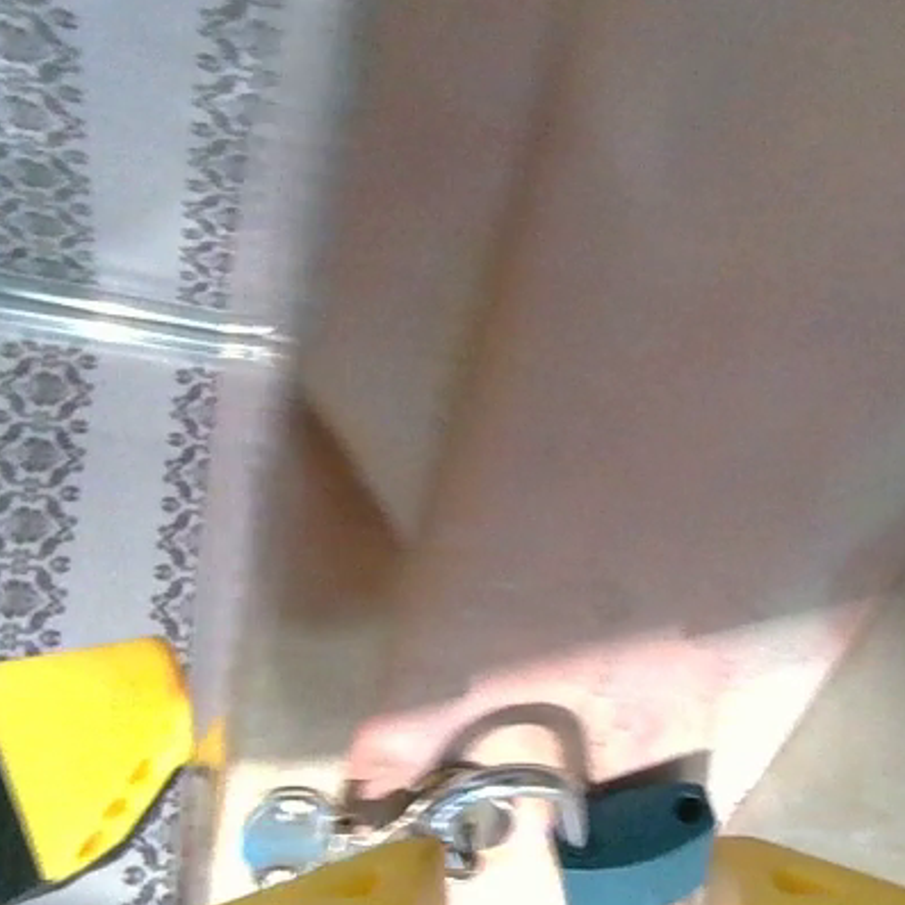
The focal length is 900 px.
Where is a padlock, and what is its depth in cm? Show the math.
Pixel: (641, 862)
Edge pixels: (561, 867), (711, 838)
Span in pixels = √((711 - 561)² + (867 - 838)²) = 153 px
True span ≈ 2.1 cm
Depth = focal length × true span / span in pixels = 900 × 2.1 / 153 = 12.4 cm
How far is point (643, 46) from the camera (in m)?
0.069
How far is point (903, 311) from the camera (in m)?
0.092
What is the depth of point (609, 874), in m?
0.120
